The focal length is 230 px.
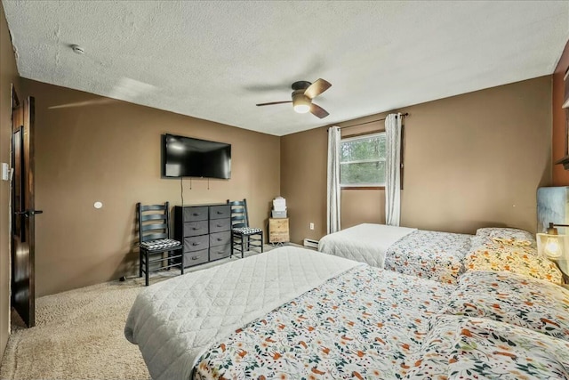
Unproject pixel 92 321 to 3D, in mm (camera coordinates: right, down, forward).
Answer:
(-1797, 1228, 2186)

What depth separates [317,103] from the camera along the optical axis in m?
3.35

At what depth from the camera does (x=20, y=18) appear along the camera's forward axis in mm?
1670

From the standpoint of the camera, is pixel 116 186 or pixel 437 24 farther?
pixel 116 186

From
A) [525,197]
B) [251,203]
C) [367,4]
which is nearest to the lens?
[367,4]

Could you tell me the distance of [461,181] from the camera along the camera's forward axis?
3047 mm

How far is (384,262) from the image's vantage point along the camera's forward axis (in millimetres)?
2355

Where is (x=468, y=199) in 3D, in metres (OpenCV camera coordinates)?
(2.37, 0.13, 3.00)

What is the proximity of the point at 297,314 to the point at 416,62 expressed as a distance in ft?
8.08

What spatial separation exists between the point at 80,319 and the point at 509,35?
176 inches

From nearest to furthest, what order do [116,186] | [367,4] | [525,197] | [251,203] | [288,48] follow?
[367,4], [288,48], [525,197], [116,186], [251,203]

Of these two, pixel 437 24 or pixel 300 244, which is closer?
pixel 437 24

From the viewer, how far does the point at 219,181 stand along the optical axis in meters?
4.34

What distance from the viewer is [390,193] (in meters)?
3.58

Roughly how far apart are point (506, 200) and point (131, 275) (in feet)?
16.2

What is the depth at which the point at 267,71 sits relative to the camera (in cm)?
241

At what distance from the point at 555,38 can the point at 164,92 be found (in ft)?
12.7

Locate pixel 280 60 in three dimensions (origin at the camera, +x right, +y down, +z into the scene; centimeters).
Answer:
(-4, -121, 219)

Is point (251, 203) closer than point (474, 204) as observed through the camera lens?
No

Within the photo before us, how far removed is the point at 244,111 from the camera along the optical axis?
12.1ft

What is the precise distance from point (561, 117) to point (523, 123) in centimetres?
47

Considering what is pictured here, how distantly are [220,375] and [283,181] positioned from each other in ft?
15.2

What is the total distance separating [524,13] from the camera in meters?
1.63
